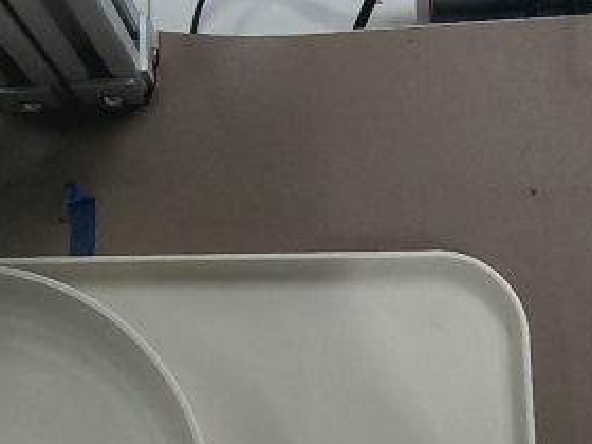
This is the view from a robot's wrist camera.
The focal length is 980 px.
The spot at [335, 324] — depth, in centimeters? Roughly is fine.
Estimated at 39 cm.
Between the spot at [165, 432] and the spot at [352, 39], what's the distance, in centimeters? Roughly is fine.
That's roughly 18 cm.
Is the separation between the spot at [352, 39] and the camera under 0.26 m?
No
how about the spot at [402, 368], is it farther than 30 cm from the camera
Yes
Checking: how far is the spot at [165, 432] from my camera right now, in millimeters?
It's 369 mm away.
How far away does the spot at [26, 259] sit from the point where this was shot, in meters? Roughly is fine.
It's about 0.40 m away.
